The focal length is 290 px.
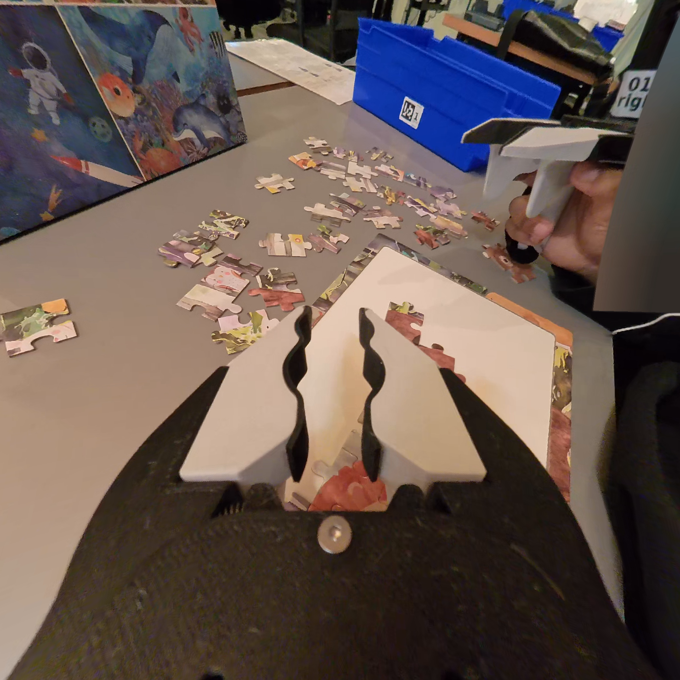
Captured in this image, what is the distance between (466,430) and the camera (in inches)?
2.92

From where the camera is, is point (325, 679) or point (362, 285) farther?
point (362, 285)

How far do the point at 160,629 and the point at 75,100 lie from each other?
1.076 ft

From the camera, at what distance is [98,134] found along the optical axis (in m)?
0.230

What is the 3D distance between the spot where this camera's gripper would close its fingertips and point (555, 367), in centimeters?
21.3

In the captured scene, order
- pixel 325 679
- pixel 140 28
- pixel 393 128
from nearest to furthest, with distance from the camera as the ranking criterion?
pixel 325 679
pixel 140 28
pixel 393 128

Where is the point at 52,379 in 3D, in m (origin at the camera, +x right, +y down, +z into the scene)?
(-0.161, 0.022, 0.160)

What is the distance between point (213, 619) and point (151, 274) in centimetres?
23.1

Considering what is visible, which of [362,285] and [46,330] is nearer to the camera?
[46,330]

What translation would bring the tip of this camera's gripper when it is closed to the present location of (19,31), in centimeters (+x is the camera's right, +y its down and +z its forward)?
(-20.3, -18.1, 2.9)

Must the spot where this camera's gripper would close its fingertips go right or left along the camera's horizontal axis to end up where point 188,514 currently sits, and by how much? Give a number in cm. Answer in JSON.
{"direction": "left", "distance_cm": 3.0}

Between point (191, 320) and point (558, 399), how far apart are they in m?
0.287

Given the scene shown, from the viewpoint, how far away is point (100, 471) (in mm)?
141

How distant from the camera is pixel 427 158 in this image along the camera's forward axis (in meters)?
0.452

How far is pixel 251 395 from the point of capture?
0.084m

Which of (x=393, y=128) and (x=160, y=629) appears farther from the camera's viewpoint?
(x=393, y=128)

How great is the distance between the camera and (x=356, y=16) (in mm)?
1748

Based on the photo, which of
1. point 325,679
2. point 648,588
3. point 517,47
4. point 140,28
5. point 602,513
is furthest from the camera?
point 517,47

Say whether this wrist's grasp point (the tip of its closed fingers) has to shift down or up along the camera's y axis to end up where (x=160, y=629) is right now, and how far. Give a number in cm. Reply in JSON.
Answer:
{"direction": "down", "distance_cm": 5.5}

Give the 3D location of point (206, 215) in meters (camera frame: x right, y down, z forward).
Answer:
(-0.124, -0.116, 0.266)

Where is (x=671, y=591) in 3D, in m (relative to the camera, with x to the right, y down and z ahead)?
(0.163, 0.124, 0.140)

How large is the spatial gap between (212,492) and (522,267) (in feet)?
1.244

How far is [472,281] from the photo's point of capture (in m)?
0.294

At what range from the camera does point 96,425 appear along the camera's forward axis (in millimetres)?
152

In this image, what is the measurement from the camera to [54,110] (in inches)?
8.07

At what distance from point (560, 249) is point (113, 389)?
0.393 metres

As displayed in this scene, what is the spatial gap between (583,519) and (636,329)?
0.741ft
